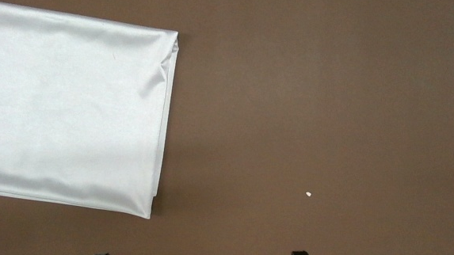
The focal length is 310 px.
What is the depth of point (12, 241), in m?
0.593
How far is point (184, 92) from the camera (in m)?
0.576
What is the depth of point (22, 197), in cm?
57.9
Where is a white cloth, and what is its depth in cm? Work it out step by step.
Pixel: (70, 90)
Edge pixels: (45, 200), (74, 15)
Apparent span = √((74 − 45)² + (200 − 15)²) = 187 px
True span ≈ 35.0 cm
Distance from the camera = focal length × true span ÷ apparent span = 310 × 35.0 ÷ 187 = 58.0 cm
